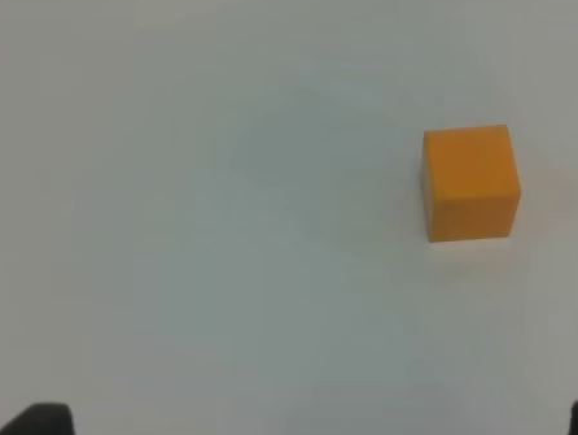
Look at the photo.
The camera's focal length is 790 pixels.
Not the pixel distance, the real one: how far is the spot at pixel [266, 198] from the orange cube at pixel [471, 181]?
Roughly 11.1 cm in a straight line.
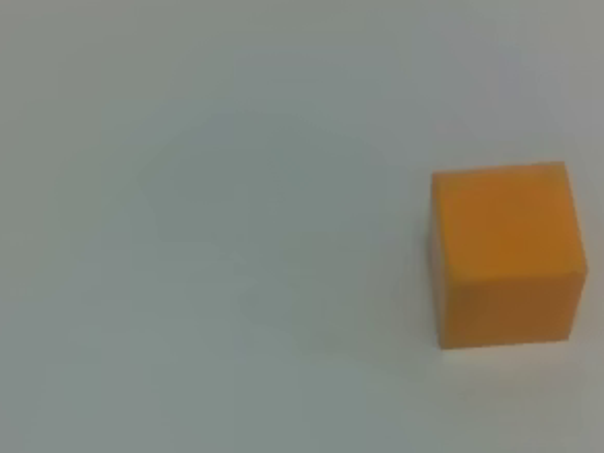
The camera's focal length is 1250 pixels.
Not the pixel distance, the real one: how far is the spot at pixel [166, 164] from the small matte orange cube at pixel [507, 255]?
Roughly 13.5 cm in a straight line.
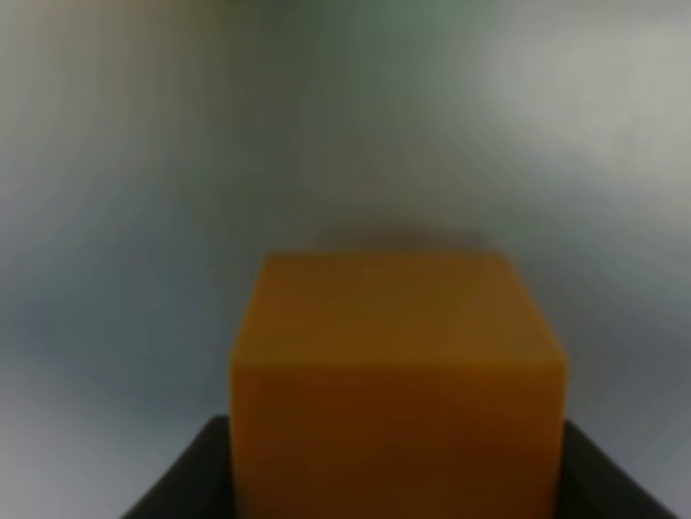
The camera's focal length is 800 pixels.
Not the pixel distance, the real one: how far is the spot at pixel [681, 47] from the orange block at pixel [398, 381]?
Roughly 8.0 cm in a straight line.
